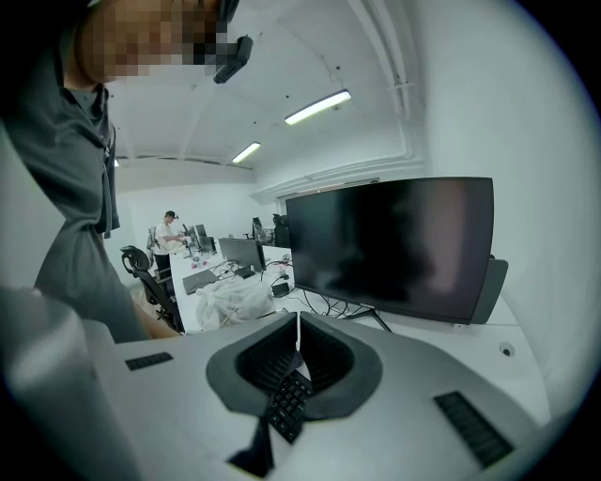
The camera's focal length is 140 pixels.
what is distance of the large dark curved monitor at (394,243) to the camera
1: 1.1 ft 2: 0.6 ft 3: 0.3 ft
1: 1.1 ft

Which of these is closer to the viewer: the surface at (291,267) or the surface at (292,156)?
1: the surface at (292,156) 2: the surface at (291,267)
2: the surface at (291,267)

Estimate depth: the surface at (265,123).
1: 8.1 ft 2: 5.5 ft
1: 8.1 ft

Tell me if the surface at (220,136) is nearer to the camera than 3 ft.
1: No 2: Yes
1: No

